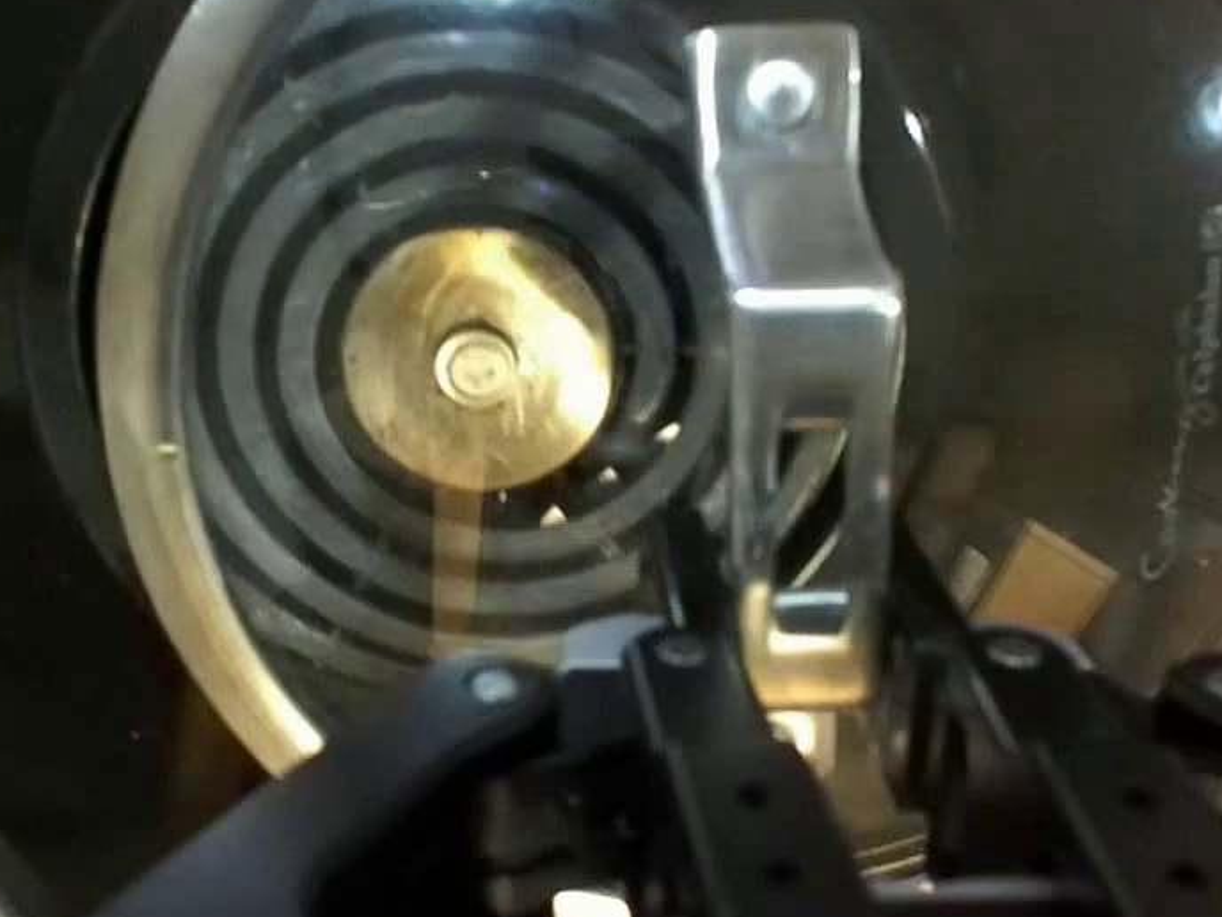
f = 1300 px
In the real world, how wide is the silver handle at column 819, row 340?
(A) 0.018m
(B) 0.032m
A
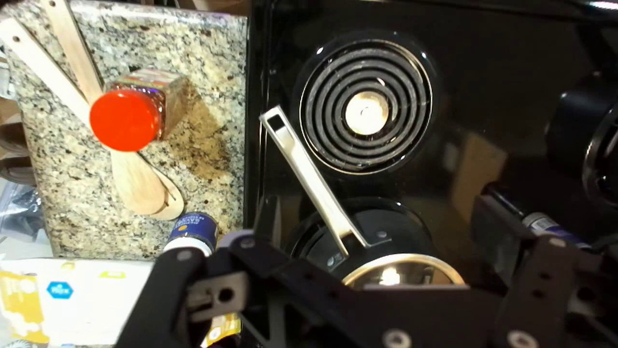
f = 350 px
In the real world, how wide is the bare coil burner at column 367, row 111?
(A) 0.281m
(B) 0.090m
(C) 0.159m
C
